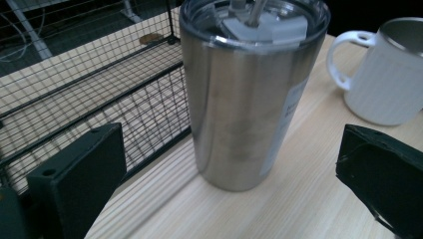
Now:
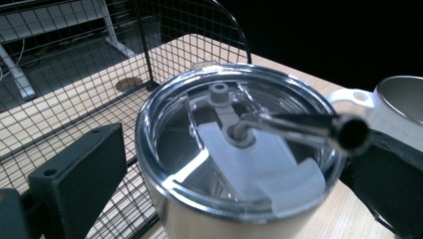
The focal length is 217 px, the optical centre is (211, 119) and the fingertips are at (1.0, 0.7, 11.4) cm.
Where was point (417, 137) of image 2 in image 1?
[409, 67]
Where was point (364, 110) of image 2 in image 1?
[365, 49]
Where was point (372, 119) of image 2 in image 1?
[372, 55]
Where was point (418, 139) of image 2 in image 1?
[410, 69]
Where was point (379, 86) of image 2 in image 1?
[382, 27]
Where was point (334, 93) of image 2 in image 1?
[339, 36]
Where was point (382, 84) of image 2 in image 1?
[385, 25]
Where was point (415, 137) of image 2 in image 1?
[407, 67]
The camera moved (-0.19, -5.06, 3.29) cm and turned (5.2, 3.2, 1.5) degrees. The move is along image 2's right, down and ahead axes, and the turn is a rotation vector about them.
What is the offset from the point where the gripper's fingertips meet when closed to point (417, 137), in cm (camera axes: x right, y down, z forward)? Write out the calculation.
Match in image 1: (409, 67)
Lens distortion: small
Corrected for the turn = (409, 67) rotated by (-5.2, -3.2, -1.5) degrees = (384, 85)
Disparity in y = 85 - 137 = -52 px
Pixels from centre = 85 - 119 = -34 px
Depth = (focal length × move down - pixels from centre × move ahead) / disparity = (217 × (-5.06) - (-34) × 3.29) / (-52) = (-1098.02 - (-111.86)) / (-52) = -986.16 / (-52) = 19.0 cm
Right of the camera ≈ 18.2 cm
Down from the camera ≈ 1.6 cm
From the fingertips = (right, down, depth) - fingertips = (18.2, 1.6, 19.0) - (1.0, 0.7, 11.4) = (17.2, 0.9, 7.6) cm
Between the fingers? no
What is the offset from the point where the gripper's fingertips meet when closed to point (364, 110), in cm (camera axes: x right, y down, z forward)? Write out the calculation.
Match in image 1: (365, 49)
Lens distortion: small
Corrected for the turn = (365, 49) rotated by (-5.2, -3.2, -1.5) degrees = (342, 69)
Disparity in y = 69 - 110 = -41 px
Pixels from centre = 69 - 119 = -50 px
Depth = (focal length × move down - pixels from centre × move ahead) / disparity = (217 × (-5.06) - (-50) × 3.29) / (-41) = (-1098.02 - (-164.5)) / (-41) = -933.52 / (-41) = 22.8 cm
Right of the camera = (x - centre x) × depth / focal length = (364 - 211) × 22.8 / 217 = 16.1 cm
Down from the camera = (y - centre y) × depth / focal length = (110 - 119) × 22.8 / 217 = -0.9 cm
From the fingertips = (right, down, depth) - fingertips = (16.1, -0.9, 22.8) - (1.0, 0.7, 11.4) = (15.1, -1.6, 11.4) cm
Between the fingers? no
